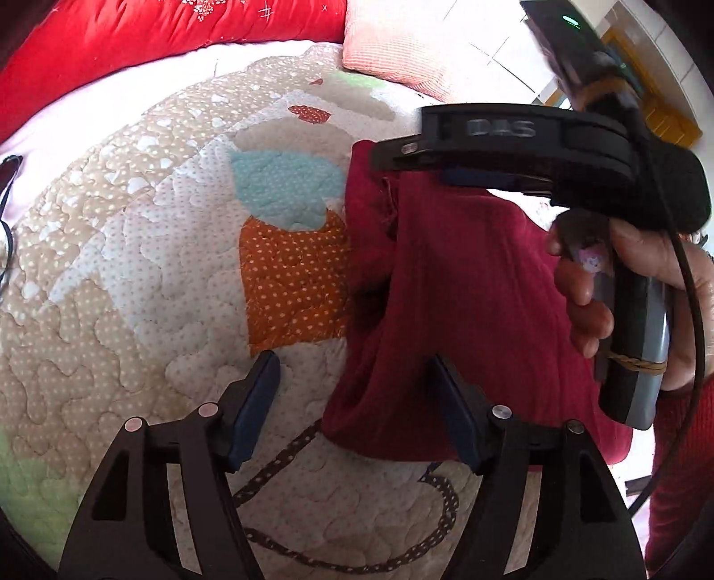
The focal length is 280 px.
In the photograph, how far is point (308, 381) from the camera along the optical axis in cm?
11.9

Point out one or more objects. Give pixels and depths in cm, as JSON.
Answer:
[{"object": "patchwork quilt", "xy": [156, 277], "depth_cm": 10.9}, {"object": "dark red garment", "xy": [469, 290], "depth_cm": 16.5}]

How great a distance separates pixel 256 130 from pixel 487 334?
0.24 m

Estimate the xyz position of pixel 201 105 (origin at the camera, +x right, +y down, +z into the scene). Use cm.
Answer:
(-13.8, -17.0, 18.0)

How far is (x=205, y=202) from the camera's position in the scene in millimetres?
142

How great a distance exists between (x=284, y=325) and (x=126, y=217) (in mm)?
114

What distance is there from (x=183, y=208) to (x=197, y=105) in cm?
13.6

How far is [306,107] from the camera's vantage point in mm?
244

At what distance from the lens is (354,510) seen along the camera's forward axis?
9.8cm

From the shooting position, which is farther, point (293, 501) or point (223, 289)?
point (223, 289)

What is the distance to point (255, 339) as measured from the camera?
118mm

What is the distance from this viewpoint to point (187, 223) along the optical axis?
0.428ft

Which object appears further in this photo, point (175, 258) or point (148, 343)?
point (175, 258)

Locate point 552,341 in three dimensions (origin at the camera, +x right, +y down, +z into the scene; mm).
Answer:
(160, 39, 177)

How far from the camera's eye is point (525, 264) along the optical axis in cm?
19.7

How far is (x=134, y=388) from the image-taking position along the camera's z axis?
86 millimetres

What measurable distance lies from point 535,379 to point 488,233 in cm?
11.7
